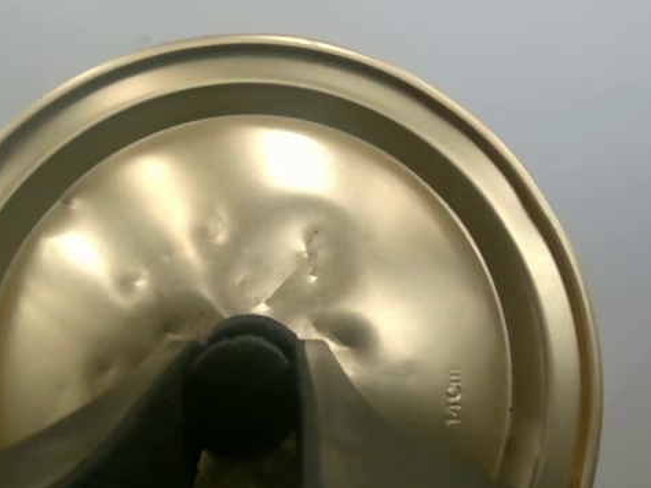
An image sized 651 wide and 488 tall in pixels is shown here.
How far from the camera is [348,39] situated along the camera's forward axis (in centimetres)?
40.0

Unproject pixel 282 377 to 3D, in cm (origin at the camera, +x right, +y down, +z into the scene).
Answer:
(-0.9, 2.8, 11.4)

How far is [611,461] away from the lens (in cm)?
50.6

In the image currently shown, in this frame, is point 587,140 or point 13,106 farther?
point 587,140

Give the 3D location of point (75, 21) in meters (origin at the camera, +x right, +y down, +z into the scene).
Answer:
(-0.179, -0.160, 0.370)

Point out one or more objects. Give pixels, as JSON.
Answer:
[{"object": "round gold metal lid", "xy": [408, 257]}]

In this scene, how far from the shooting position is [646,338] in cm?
49.7

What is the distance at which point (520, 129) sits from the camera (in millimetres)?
442

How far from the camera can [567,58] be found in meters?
0.44

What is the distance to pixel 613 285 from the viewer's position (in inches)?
19.03

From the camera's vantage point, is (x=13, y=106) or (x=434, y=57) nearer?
(x=13, y=106)

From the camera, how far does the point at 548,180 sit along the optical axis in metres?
0.45

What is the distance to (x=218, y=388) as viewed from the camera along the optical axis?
11.2 centimetres

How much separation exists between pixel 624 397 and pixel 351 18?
0.41m

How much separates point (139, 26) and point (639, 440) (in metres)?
0.56

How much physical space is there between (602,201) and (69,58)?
44.4 cm

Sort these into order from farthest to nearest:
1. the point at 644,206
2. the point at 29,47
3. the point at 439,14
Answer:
the point at 644,206 > the point at 439,14 > the point at 29,47

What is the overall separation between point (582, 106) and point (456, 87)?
0.11m
